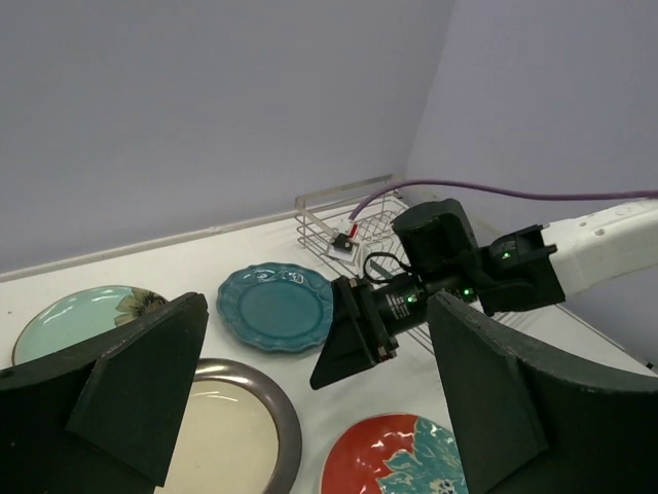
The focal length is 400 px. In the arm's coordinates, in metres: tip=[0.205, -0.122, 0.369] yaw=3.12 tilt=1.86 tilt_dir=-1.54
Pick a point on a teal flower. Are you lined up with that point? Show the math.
Teal flower: at (428, 470)
Going straight down, the gripper lands: below the picture
Gap right in the picture ≈ 0.180 m
Gap up in the picture ≈ 0.132 m
Picture right, in the arm's axes = (cos(yaw), sin(yaw)) = (cos(3.12), sin(3.12)) = (-1.000, 0.022)
Picture up, in the arm's axes = (-sin(yaw), cos(yaw)) = (-0.022, -1.000)
Move = gap right × picture right + gap up × picture up = 0.180 × (-1.000, 0.022) + 0.132 × (-0.022, -1.000) = (-0.183, -0.128) m
Goal = tip + move = (0.205, -0.122) + (-0.183, -0.128) = (0.022, -0.250) m
Distance to move = √((-0.183)² + (-0.128)²) = 0.223 m
Lined up (within 0.02 m)? 0.223 ≥ 0.02, so no
